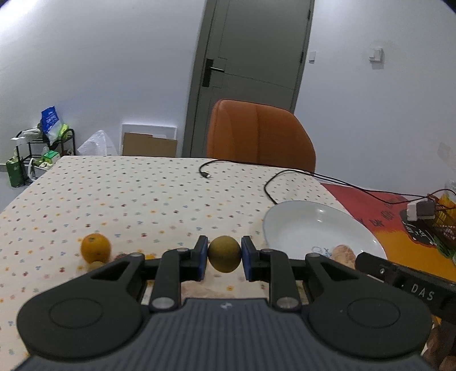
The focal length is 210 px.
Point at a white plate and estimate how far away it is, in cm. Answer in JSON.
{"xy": [298, 228], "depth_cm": 33.0}
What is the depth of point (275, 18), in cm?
128.4
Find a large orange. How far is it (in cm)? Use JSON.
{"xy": [95, 246], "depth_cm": 19.9}
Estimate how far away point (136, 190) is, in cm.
36.9
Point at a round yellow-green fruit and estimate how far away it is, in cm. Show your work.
Position in the image: (224, 251)
Opposite edges: (224, 235), (224, 272)
Size in pixels = 272 - 235 = 37 px
Real size: about 2.4 cm
Distance = focal length * real size / size in pixels = 210 * 2.4 / 37 = 13.6 cm
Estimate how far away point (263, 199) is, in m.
0.419
